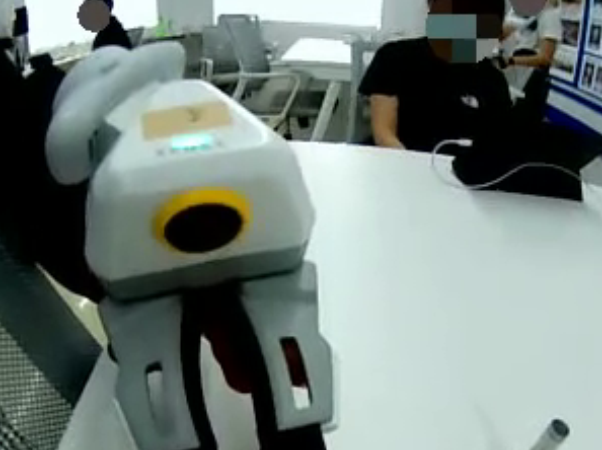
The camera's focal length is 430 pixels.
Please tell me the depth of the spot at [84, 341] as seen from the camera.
About 0.257 m
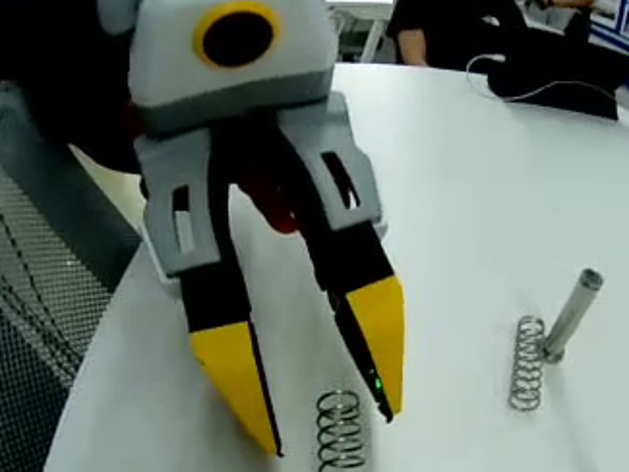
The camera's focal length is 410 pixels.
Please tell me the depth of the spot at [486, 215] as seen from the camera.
About 0.287 m
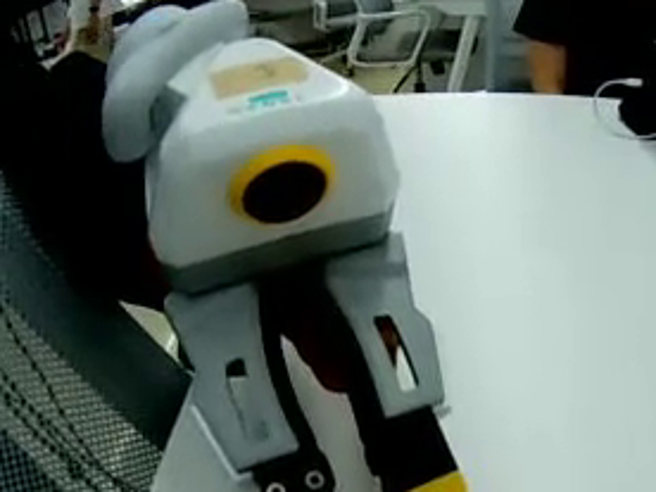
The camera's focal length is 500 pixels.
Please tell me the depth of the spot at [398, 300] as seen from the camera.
About 0.163 m
